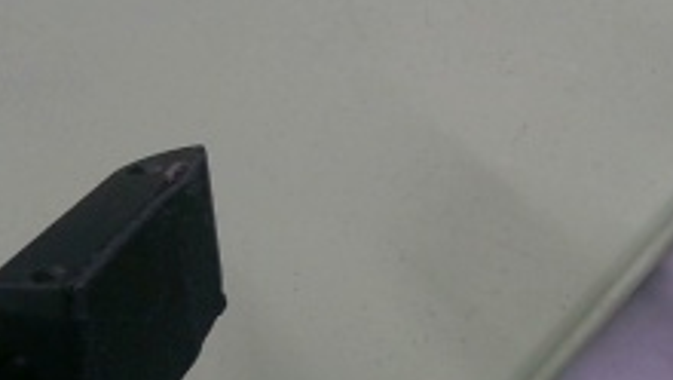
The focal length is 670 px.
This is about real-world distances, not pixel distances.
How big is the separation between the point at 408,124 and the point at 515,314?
0.176 ft

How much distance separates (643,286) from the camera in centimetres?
12.1

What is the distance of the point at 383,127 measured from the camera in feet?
0.528

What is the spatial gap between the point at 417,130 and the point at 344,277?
3.9cm

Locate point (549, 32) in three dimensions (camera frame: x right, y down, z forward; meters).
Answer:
(0.051, -0.038, 0.153)

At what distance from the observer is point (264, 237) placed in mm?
161

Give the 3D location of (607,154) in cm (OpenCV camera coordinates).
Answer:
(5.7, -0.7, 13.3)

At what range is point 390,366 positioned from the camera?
13.3 centimetres

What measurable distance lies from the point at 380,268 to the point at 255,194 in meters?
0.041

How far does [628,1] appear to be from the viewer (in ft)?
0.485

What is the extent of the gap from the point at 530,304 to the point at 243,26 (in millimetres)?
119

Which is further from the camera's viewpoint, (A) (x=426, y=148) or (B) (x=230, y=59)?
(B) (x=230, y=59)

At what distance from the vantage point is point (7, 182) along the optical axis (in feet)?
0.684

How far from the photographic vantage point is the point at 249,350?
0.149m

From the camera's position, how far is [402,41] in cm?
17.1

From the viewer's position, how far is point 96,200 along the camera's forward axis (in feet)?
0.284

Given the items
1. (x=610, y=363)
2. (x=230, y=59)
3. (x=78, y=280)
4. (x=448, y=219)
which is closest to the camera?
(x=78, y=280)

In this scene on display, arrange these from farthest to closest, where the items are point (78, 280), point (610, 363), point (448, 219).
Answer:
point (448, 219)
point (610, 363)
point (78, 280)

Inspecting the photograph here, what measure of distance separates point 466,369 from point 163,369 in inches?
2.49

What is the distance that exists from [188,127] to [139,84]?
2.8 cm

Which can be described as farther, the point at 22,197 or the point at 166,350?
the point at 22,197

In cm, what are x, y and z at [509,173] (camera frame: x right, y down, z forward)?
(3.8, -0.4, 14.1)

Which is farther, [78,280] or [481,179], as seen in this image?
[481,179]
